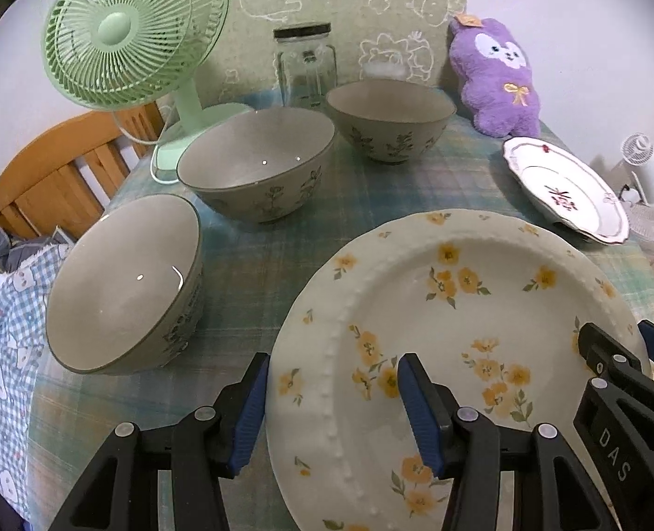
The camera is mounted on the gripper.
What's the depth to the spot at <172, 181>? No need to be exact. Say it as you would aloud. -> thirty centimetres
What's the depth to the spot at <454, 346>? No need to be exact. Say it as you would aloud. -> thirteen centimetres
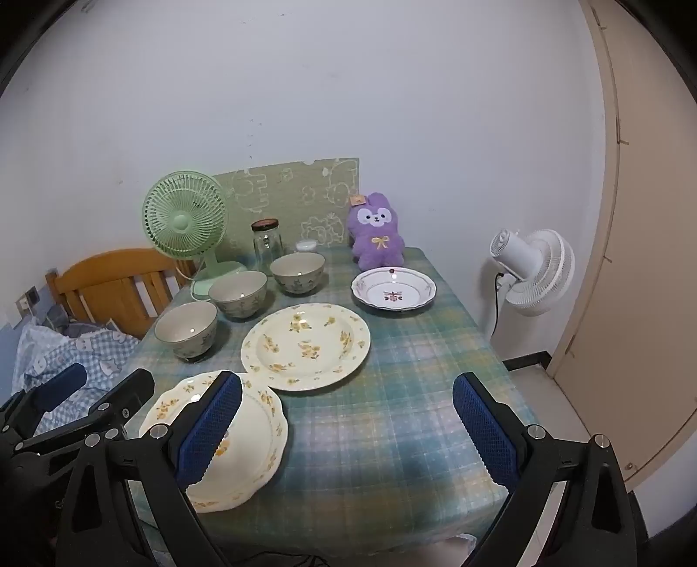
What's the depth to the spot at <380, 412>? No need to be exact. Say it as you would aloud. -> thirty-three centimetres
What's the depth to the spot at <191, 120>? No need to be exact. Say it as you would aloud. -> fifty-five centimetres
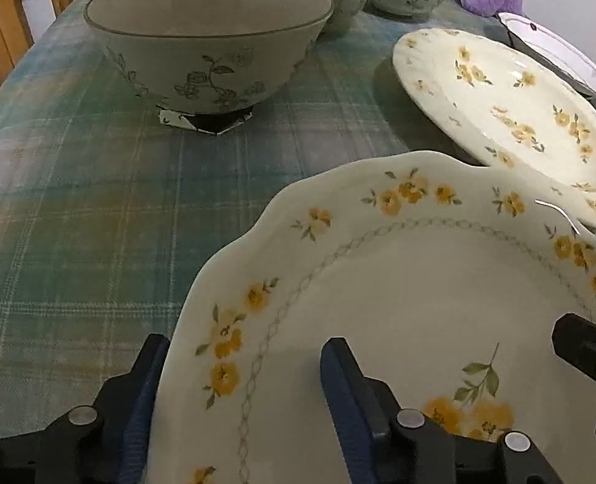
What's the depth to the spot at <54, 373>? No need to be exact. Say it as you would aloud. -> twelve centimetres
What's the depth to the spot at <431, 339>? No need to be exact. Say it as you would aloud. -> fourteen centimetres
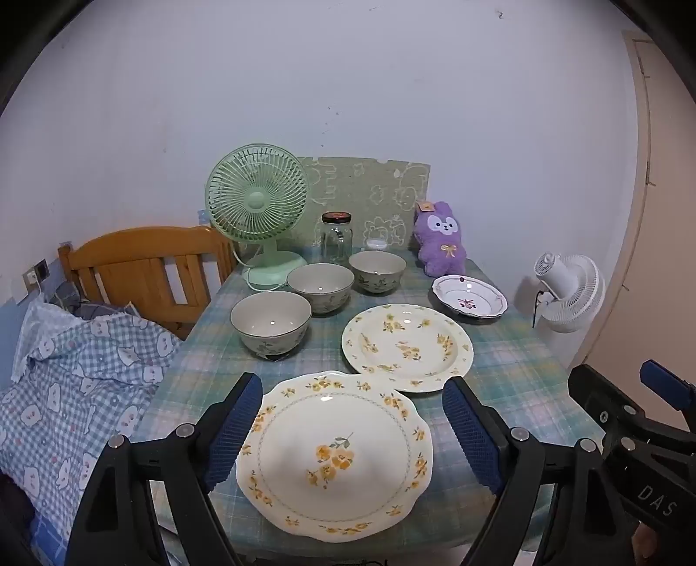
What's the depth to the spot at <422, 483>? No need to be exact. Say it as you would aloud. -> twenty-one centimetres
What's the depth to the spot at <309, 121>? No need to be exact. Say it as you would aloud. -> fifty-eight centimetres
